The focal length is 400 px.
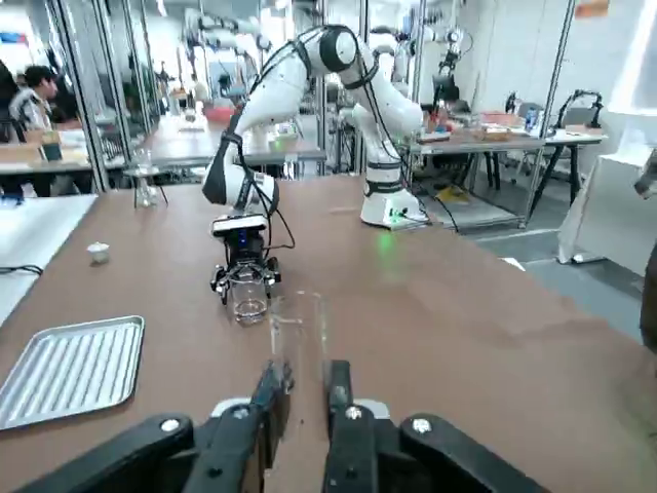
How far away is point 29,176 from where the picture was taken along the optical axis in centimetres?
221.2

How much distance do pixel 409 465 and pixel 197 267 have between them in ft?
3.351

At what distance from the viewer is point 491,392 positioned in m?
0.643

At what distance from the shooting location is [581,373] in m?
0.686

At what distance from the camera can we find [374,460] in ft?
0.273

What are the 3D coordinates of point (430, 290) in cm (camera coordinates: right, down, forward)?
(23.8, 9.0, 94.8)

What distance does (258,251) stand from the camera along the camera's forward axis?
0.860 meters

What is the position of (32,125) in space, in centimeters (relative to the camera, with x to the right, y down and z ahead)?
(-202.9, -86.1, 268.8)

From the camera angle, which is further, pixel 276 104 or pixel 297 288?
pixel 297 288

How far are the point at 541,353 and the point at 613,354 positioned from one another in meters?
0.133

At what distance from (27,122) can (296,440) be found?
3.415 metres

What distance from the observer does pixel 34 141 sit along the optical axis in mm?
2433

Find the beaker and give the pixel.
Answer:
(247, 305)

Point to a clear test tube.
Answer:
[299,335]

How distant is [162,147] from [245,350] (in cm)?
232.9

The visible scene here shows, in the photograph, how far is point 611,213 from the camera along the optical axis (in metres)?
2.571

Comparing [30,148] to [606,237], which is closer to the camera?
[30,148]

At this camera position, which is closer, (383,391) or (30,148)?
(383,391)

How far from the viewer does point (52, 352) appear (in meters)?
0.723
